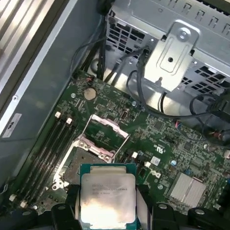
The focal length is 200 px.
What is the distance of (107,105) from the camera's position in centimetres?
32.1

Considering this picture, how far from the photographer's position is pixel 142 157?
0.299m

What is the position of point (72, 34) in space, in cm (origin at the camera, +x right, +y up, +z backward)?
(-5.1, 9.7, -23.0)

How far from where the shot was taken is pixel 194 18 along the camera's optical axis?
25.5 centimetres

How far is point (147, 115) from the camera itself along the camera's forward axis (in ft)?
1.066

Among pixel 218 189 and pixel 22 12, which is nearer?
pixel 218 189

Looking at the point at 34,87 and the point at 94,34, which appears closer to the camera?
the point at 34,87

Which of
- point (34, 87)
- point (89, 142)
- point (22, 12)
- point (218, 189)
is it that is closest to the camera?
point (34, 87)

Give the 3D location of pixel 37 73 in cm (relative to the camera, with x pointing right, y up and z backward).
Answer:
(-7.3, 3.9, -17.8)

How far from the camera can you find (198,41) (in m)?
0.254

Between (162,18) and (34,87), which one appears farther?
(162,18)

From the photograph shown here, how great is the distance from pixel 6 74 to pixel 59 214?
31.5 centimetres

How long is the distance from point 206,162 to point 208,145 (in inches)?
1.10

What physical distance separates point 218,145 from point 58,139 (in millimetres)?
257

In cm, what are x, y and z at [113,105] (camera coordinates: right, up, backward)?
(-0.3, 1.4, -32.2)

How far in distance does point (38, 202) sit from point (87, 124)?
149 mm

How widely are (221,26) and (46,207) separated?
0.357 meters

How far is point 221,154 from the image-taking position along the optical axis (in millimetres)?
329

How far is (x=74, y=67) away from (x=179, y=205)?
0.277 meters

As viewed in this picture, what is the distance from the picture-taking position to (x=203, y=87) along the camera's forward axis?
32.0 centimetres

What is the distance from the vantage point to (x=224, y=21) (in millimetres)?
258

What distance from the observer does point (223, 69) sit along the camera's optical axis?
0.257m

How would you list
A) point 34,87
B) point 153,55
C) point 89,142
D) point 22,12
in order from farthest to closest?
point 22,12 → point 89,142 → point 153,55 → point 34,87
